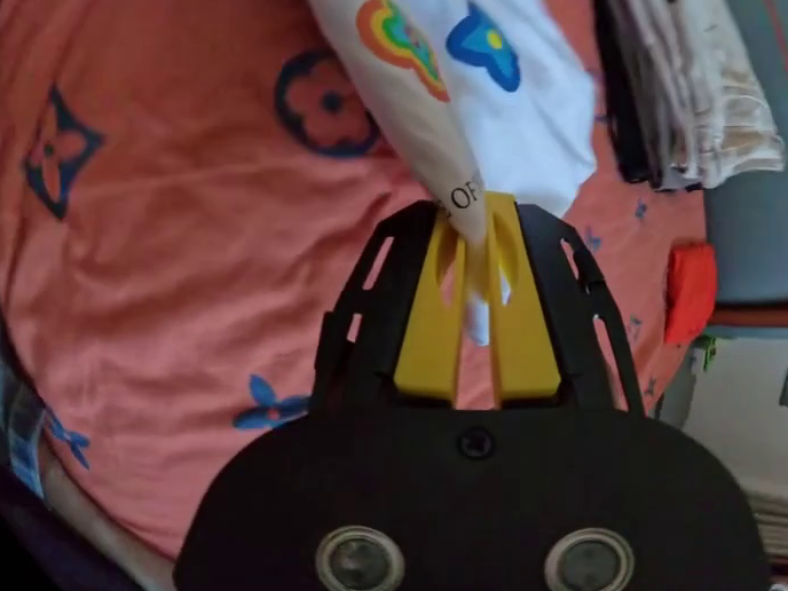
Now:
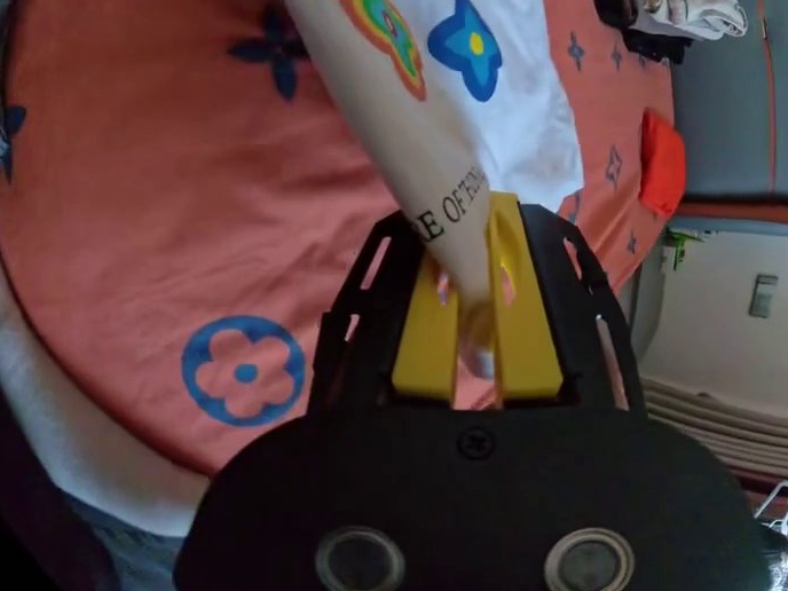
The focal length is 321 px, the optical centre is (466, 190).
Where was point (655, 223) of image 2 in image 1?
[680, 351]
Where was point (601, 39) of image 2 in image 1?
[625, 197]
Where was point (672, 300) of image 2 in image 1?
[703, 394]
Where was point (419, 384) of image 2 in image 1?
on the gripper
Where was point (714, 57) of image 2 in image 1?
hidden
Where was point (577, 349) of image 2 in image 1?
on the gripper
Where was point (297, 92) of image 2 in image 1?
hidden
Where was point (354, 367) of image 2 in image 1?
on the gripper
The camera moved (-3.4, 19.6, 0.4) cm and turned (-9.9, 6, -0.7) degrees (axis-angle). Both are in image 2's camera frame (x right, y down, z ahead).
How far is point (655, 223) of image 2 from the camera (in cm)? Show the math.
Same point in image 1: (680, 351)
Lens distortion: too large to triangulate
Depth by eye: about 74.9 cm
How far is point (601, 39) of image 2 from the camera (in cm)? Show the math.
Same point in image 1: (625, 197)
Lens distortion: too large to triangulate
Depth by eye: about 47.4 cm
